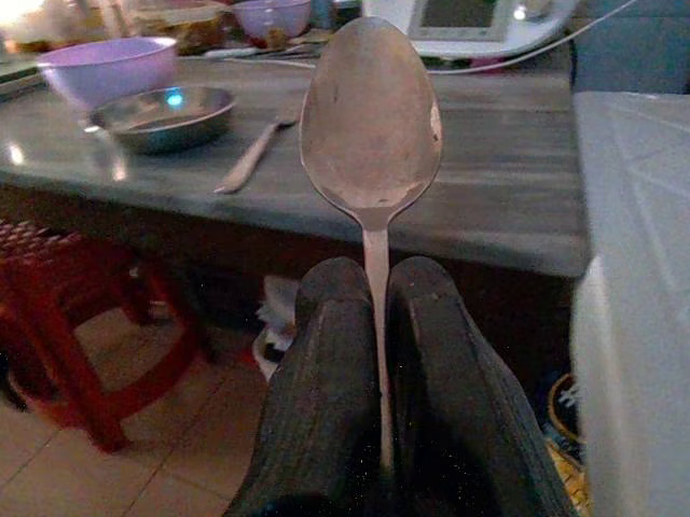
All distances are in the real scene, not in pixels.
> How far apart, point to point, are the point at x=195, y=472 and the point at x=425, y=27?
I get 90.4 centimetres.
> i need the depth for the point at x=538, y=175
Somewhere near 31.7 centimetres.
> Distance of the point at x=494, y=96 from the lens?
About 47.1 centimetres.
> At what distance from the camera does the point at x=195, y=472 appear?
88.7 centimetres.
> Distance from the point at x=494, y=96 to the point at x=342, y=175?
roughly 40.9 centimetres
